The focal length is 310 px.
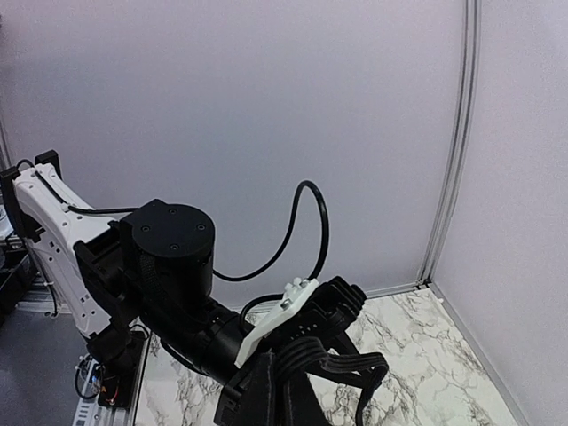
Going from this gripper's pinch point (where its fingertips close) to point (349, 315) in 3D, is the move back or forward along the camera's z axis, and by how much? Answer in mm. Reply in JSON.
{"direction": "forward", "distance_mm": 61}

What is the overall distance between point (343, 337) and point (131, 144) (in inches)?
20.28

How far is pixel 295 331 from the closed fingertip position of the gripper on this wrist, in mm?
75

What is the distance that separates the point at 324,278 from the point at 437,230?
1.064ft

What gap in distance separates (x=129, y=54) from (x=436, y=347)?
2.806 ft

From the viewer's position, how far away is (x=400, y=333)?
0.609 meters

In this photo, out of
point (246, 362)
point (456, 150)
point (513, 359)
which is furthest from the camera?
point (456, 150)

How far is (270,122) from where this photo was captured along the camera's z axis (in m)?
0.565

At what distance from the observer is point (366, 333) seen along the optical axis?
0.619 metres

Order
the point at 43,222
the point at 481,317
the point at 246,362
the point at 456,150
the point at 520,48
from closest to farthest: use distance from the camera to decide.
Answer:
the point at 246,362 < the point at 43,222 < the point at 520,48 < the point at 481,317 < the point at 456,150

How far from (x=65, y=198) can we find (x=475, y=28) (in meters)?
0.805

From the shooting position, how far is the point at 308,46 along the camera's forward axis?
1.663ft

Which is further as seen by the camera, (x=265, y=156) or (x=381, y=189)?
(x=381, y=189)

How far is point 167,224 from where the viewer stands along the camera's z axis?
0.200 meters

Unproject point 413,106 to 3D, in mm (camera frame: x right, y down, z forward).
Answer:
(292, -221, 585)

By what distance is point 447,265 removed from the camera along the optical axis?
708 mm

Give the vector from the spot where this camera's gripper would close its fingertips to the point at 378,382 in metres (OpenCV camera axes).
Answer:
(0.088, 0.098, 0.134)

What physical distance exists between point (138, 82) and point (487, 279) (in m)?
0.820

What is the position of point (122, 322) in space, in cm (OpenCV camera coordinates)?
(-13.8, 10.0, 23.6)

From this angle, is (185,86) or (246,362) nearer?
(246,362)

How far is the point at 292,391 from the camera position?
6.9 centimetres

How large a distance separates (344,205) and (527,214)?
39.3 centimetres

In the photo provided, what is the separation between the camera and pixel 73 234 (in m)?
0.259

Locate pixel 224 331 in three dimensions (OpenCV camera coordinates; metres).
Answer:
(-0.040, 0.091, 0.217)

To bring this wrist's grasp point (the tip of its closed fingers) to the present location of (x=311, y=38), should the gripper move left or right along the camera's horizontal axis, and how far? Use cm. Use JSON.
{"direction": "right", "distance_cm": 6.2}

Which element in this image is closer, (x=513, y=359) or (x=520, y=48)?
(x=520, y=48)

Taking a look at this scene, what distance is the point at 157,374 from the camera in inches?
20.51
